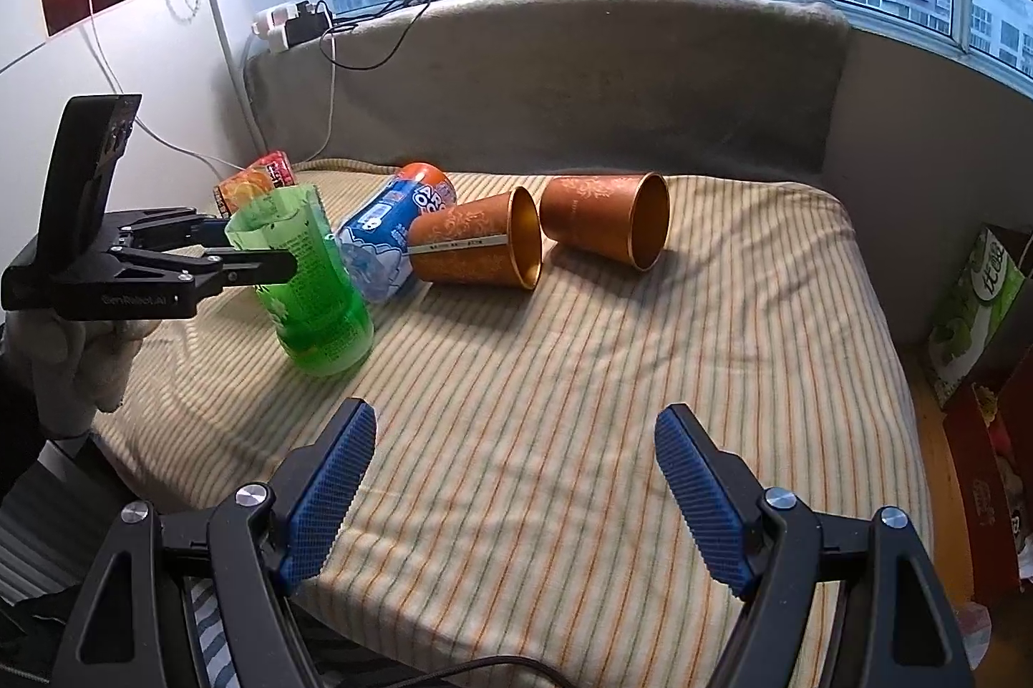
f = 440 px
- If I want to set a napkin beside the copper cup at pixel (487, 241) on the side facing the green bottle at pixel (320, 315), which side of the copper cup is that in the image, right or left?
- Left.
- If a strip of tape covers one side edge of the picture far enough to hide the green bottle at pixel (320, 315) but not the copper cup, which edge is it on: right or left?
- Left.
